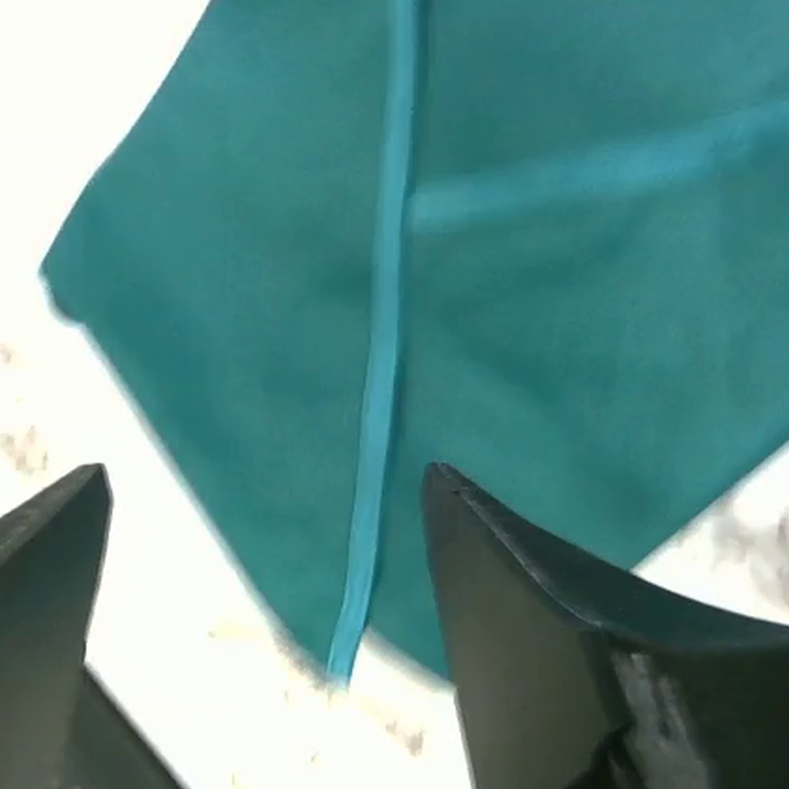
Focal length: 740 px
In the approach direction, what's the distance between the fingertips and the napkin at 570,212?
Approx. 3.3 in.

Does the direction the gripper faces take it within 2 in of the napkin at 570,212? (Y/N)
N.

